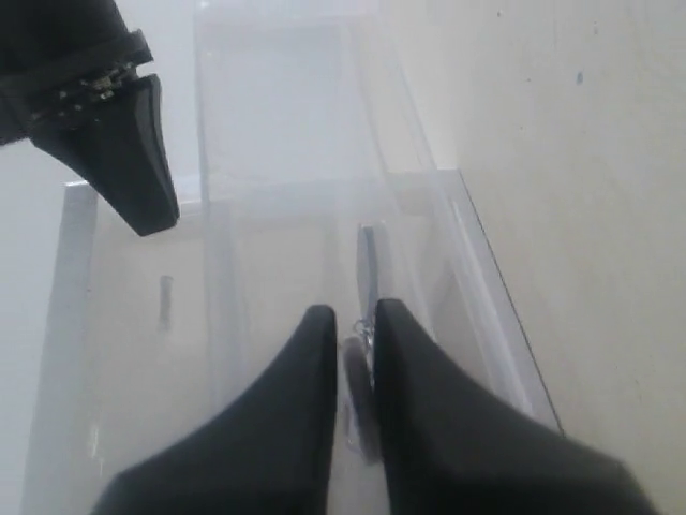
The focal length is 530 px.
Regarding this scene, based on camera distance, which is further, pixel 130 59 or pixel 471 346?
pixel 471 346

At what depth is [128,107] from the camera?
218 mm

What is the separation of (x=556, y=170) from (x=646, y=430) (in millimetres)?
111

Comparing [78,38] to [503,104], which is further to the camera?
[503,104]

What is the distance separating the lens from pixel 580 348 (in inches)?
9.26

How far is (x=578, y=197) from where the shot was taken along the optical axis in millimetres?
226

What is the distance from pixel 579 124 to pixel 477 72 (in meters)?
0.11

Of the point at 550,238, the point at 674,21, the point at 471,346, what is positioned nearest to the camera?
the point at 674,21

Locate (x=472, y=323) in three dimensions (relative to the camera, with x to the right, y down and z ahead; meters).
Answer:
(0.086, 0.059, 0.346)

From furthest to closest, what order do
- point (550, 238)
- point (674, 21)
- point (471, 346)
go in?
point (471, 346), point (550, 238), point (674, 21)

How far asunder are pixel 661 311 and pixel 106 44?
0.734ft

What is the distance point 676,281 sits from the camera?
6.94 inches

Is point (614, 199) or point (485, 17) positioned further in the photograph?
point (485, 17)

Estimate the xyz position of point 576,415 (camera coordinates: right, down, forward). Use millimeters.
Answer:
(107, 83, 244)

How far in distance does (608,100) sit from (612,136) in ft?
0.05

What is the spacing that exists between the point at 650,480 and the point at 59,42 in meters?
0.27

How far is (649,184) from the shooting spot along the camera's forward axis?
18.5 cm

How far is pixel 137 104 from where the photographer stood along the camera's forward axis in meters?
0.22

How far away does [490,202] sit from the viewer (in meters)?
0.31

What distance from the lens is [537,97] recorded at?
0.25 metres

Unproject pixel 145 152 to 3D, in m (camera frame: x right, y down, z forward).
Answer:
(-0.087, -0.036, 0.236)

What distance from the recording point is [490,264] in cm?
31.9
